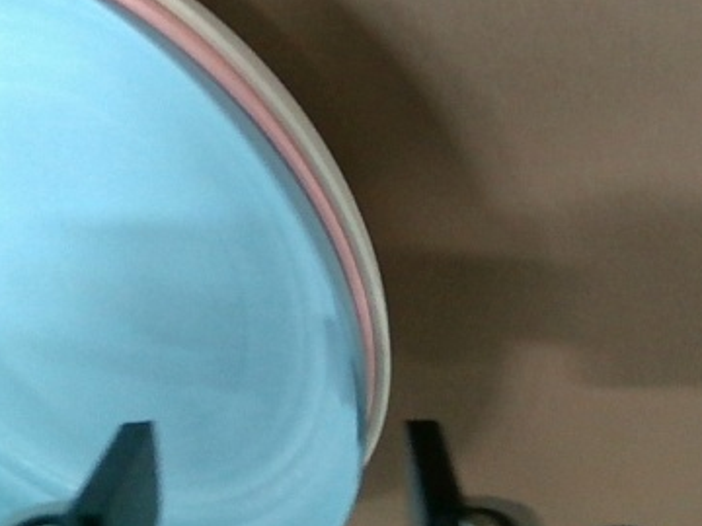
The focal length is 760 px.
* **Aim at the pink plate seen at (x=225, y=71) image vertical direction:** Up
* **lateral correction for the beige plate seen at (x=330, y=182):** Right
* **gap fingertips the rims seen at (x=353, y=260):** 0.046 metres
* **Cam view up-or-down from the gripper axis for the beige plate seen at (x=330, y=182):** Up
